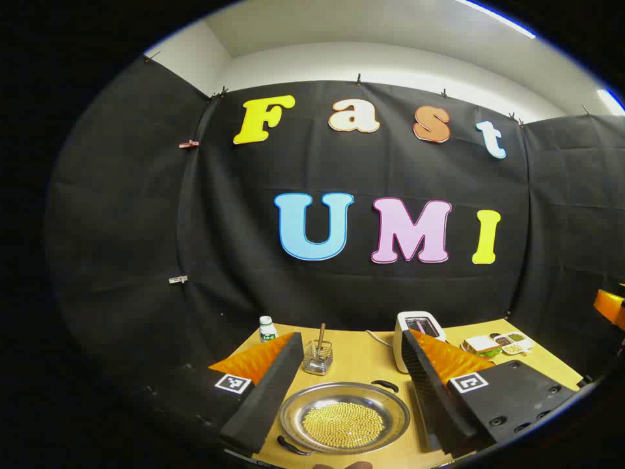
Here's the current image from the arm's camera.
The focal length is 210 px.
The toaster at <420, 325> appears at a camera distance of 22 in.
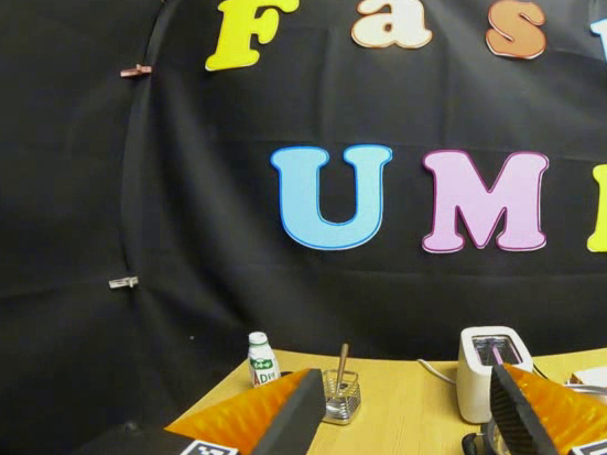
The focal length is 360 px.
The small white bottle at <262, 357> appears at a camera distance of 27 in.
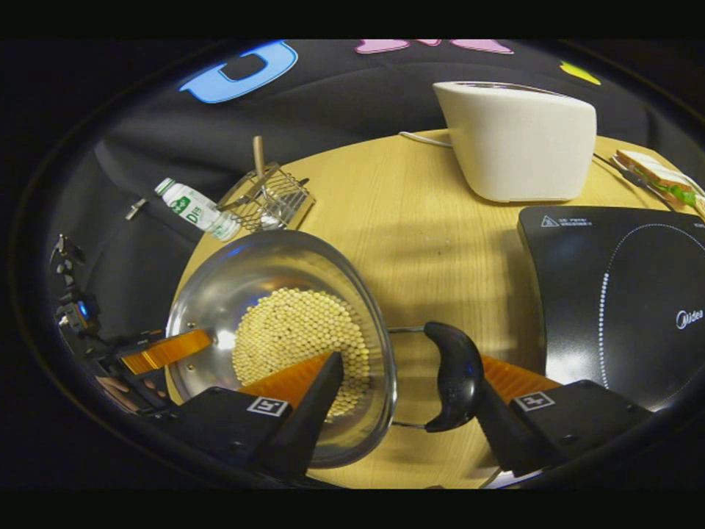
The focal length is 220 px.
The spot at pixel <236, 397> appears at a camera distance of 3 in.
